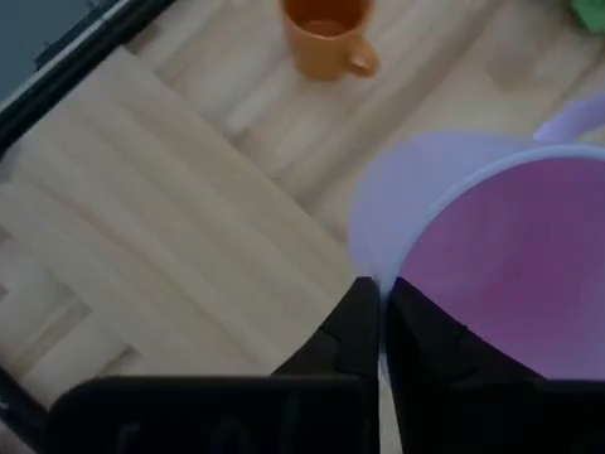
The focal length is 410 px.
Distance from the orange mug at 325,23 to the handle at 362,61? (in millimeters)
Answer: 84
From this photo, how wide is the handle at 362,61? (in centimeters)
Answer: 3.0
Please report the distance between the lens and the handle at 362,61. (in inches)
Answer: 14.6
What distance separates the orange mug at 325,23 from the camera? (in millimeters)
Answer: 418
